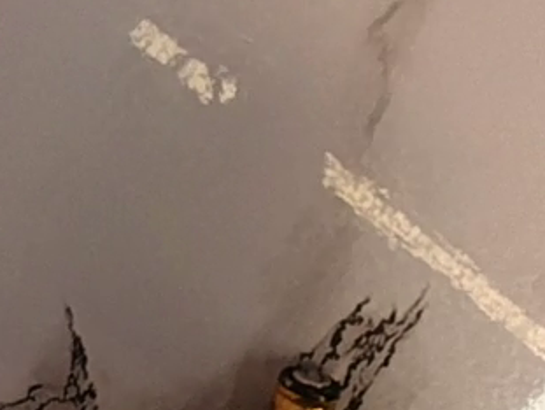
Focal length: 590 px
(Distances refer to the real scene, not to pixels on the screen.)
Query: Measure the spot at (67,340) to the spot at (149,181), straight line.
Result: 3.1 cm
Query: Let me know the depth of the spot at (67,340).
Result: 9.5 cm
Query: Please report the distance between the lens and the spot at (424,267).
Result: 9.4 cm
